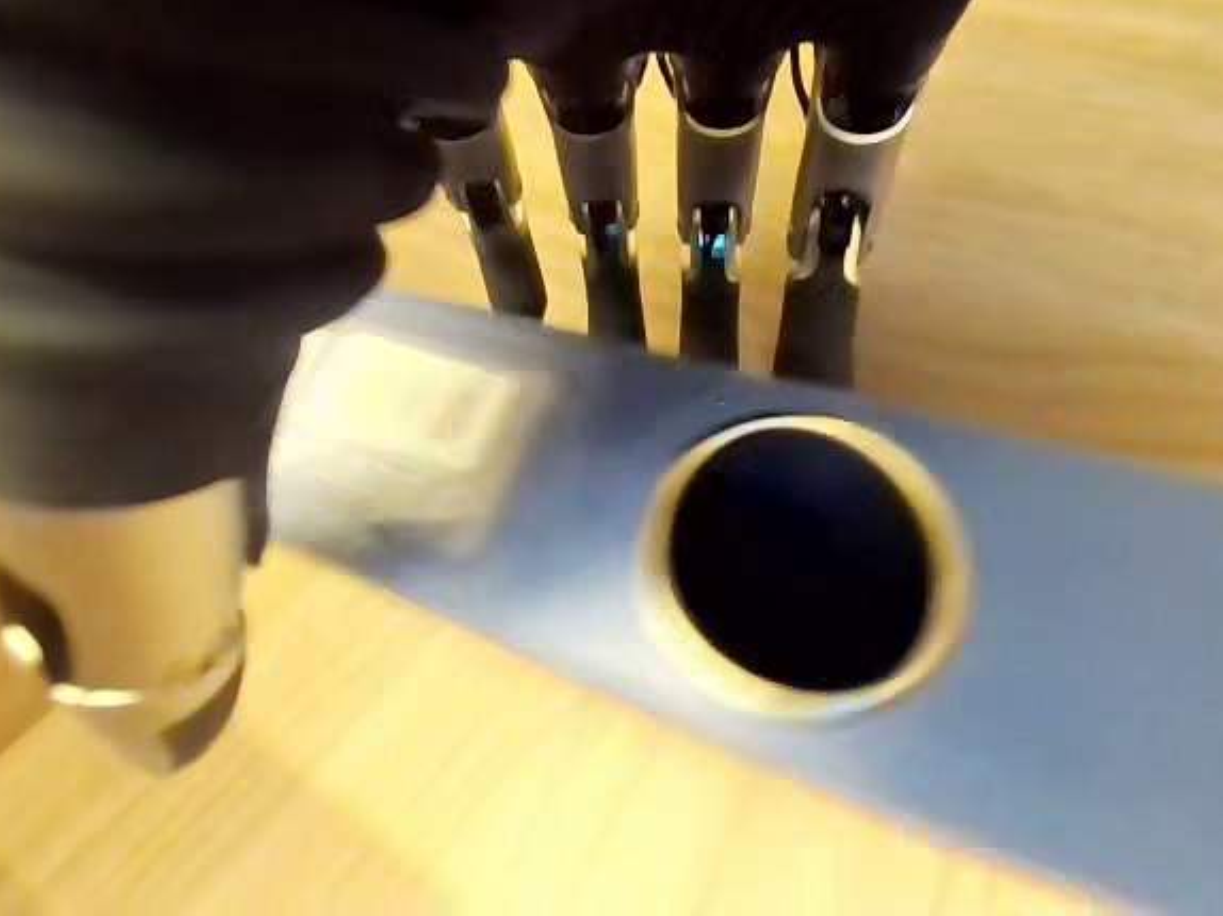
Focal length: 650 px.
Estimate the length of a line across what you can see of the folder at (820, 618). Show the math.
Real span ≈ 5.9 cm
Edge pixels: (783, 765), (874, 406)
Span in the image = √((874 − 783)² + (765 − 406)²) = 370 px
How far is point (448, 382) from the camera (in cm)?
13.3
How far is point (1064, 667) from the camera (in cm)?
9.3
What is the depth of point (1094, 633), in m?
0.094
